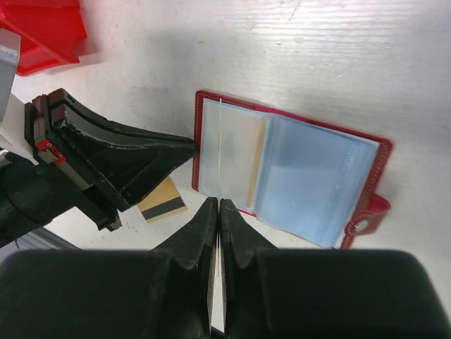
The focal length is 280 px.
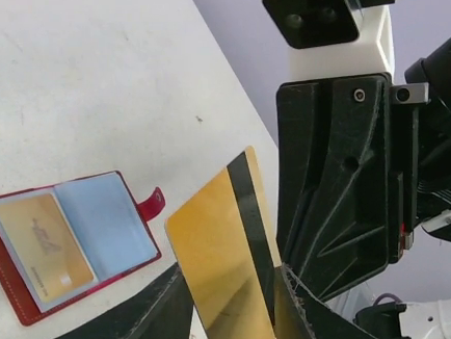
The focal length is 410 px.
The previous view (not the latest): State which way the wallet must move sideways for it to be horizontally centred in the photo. Left
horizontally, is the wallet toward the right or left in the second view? Left
